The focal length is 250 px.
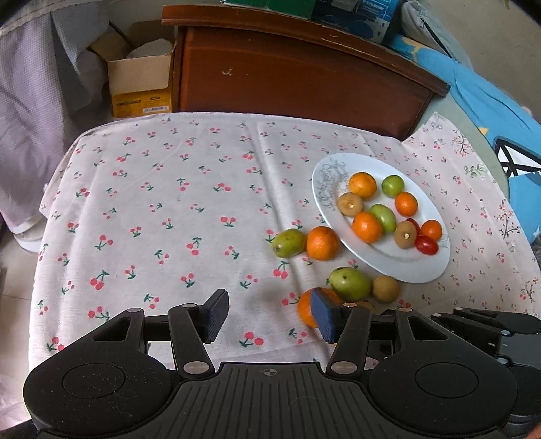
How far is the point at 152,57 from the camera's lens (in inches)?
13.11

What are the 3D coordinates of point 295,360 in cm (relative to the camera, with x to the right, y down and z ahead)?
(1.8, 9.4, 17.0)

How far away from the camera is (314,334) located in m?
0.186

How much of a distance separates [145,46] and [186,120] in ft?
1.220

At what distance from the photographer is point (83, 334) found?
0.449 ft

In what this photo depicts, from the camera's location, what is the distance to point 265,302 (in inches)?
7.68

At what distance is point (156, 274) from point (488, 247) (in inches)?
18.26

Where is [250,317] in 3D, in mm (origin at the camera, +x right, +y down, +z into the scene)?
(-16, 64, 184)

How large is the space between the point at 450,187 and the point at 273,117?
335 millimetres

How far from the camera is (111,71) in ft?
1.057

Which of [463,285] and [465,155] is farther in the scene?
[465,155]

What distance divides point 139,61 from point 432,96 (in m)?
0.559

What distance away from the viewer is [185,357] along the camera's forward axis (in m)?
0.065

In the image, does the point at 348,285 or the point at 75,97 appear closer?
the point at 348,285

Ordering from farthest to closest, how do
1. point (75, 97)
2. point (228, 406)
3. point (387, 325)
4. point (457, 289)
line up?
point (75, 97) → point (457, 289) → point (387, 325) → point (228, 406)

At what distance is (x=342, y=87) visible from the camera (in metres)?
0.343

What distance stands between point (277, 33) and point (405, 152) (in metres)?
0.324

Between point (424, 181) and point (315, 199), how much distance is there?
0.268 meters

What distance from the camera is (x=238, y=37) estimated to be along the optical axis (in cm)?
25.2

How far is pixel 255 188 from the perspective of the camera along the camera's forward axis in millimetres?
270

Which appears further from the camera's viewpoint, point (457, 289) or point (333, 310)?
point (457, 289)

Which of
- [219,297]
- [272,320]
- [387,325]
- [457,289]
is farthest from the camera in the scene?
[457,289]

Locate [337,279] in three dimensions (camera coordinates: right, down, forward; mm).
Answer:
(55, 38, 204)
